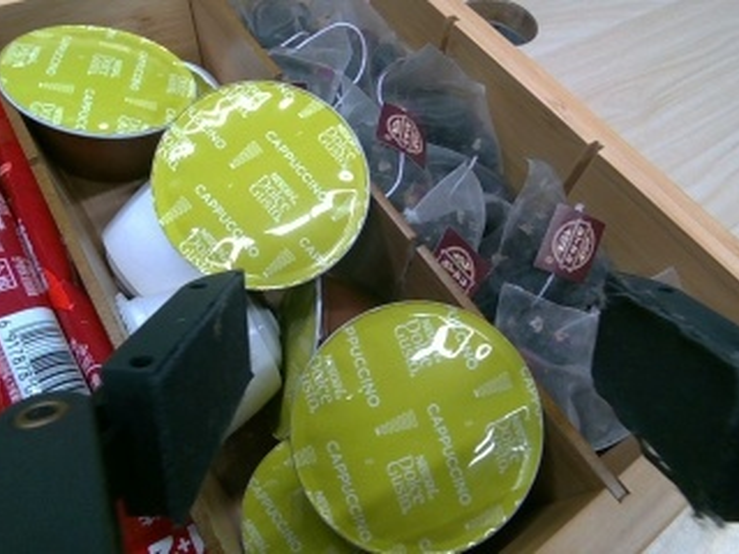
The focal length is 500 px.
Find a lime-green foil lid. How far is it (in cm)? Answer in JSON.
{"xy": [416, 414], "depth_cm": 10.1}
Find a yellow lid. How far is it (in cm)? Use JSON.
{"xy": [91, 79], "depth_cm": 14.5}
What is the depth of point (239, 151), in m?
0.124
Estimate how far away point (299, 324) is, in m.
0.132
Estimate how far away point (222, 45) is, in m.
0.178
